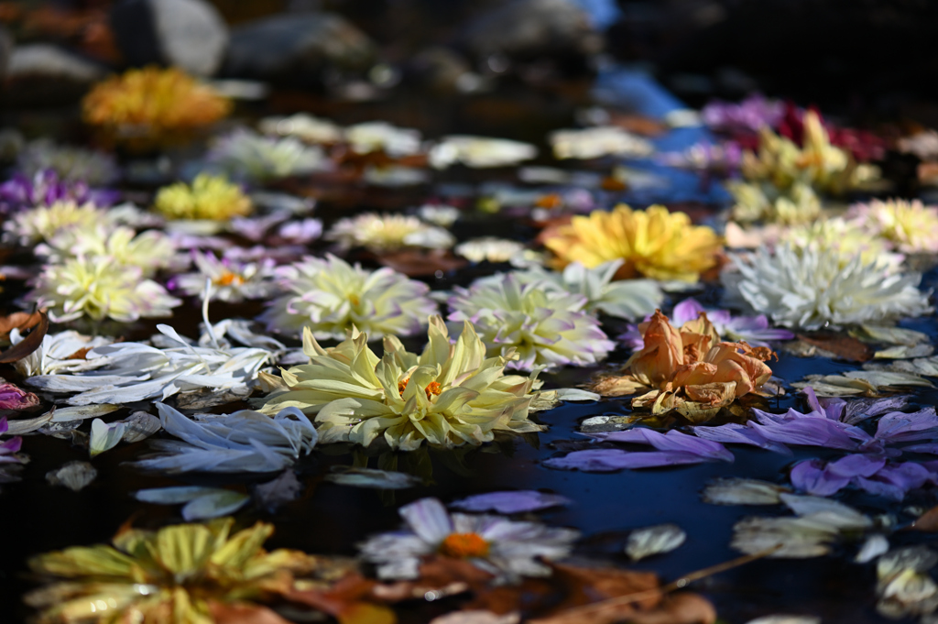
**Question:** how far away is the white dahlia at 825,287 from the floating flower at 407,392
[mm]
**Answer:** About 265 mm.

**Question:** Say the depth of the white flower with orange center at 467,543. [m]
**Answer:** About 0.473 m.

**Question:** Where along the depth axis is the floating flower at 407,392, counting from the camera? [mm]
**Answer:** About 525 mm.

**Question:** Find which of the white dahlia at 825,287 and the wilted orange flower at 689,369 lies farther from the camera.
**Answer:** The white dahlia.

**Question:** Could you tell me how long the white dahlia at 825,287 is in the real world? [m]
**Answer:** About 0.101 m.

